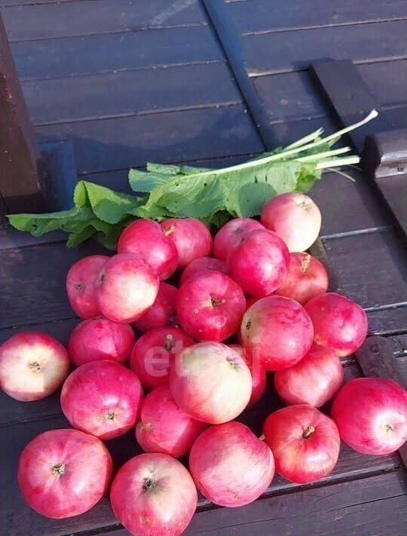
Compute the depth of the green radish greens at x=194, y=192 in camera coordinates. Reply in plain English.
It's 89.6 centimeters away.
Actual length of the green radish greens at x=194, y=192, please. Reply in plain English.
Looks like 39.0 centimeters.
